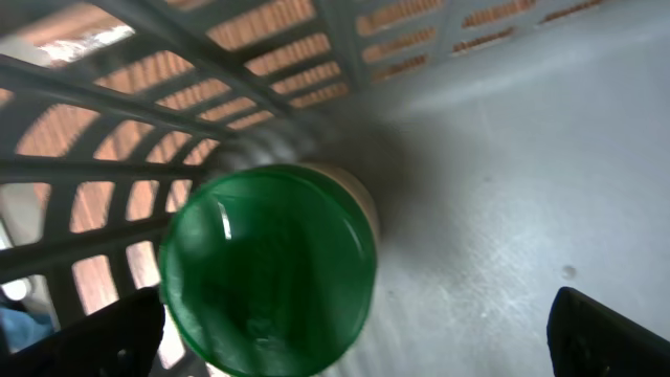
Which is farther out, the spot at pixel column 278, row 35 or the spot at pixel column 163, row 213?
The spot at pixel column 163, row 213.
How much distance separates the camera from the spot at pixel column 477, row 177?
170 mm.
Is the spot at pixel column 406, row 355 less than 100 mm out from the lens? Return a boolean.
False
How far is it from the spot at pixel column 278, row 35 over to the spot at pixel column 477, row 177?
121 mm.
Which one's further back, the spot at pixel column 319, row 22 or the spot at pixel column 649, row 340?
The spot at pixel column 319, row 22.
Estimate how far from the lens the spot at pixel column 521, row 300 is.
173 mm.
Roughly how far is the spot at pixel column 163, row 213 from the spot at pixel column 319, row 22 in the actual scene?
115 mm.
